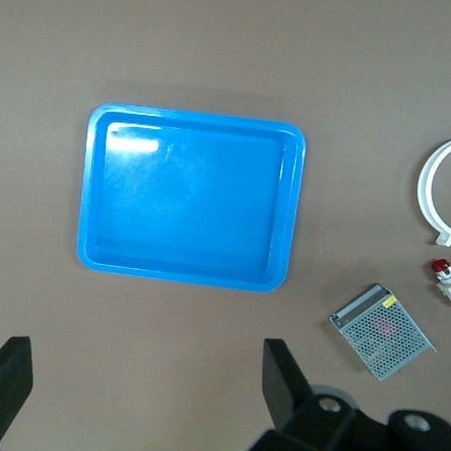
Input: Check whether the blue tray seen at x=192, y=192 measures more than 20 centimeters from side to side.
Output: Yes.
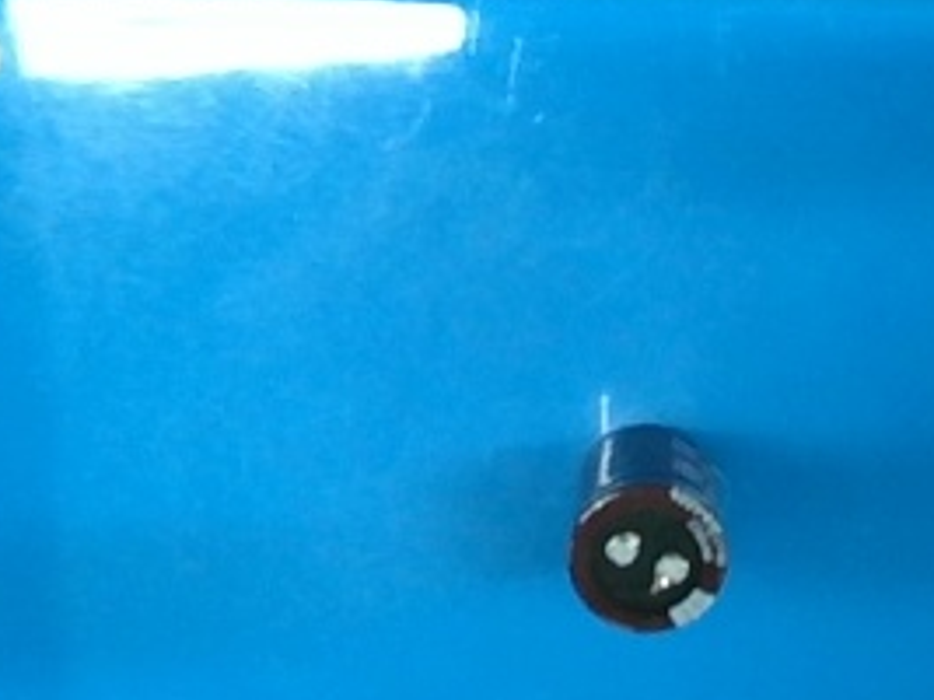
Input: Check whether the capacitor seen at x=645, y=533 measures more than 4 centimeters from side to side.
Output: No.
